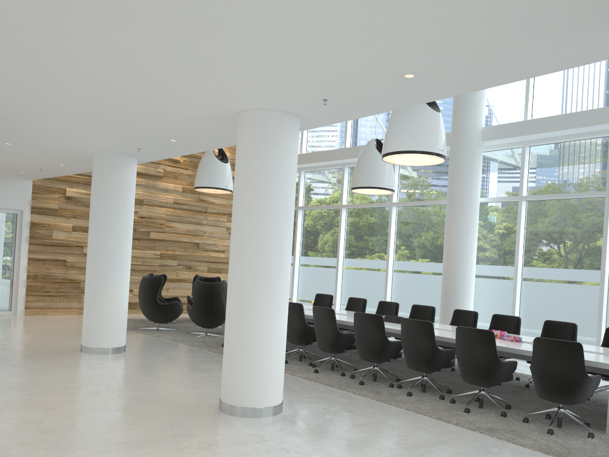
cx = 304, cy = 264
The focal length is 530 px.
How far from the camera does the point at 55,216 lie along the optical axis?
1239cm

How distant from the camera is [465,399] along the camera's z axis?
659 cm

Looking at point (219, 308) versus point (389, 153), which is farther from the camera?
point (219, 308)

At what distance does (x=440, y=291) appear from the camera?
10992 millimetres

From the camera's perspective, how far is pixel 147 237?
45.7ft

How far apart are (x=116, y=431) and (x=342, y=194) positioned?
10.1 meters

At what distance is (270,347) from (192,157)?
34.4ft

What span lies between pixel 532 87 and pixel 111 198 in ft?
27.2

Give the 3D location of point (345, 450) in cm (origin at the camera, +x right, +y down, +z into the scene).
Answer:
(35, 159, 451)

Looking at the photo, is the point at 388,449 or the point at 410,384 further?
the point at 410,384

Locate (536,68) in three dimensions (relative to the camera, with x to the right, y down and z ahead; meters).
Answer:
(1.69, -1.43, 3.84)

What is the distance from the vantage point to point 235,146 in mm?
15622

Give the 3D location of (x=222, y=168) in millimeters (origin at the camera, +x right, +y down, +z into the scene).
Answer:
(-1808, -2127, 11574)

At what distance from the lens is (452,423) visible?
550 cm

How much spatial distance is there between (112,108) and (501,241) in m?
8.16

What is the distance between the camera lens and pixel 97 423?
15.8 feet

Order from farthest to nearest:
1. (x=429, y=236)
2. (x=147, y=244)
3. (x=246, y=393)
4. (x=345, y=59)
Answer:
(x=147, y=244)
(x=429, y=236)
(x=246, y=393)
(x=345, y=59)

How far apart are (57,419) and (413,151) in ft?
16.6

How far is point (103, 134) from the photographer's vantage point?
6.92 metres

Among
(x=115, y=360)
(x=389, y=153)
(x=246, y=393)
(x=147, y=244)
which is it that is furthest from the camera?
(x=147, y=244)

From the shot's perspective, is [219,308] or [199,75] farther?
[219,308]

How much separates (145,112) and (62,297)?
8310 mm

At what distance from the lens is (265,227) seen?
208 inches
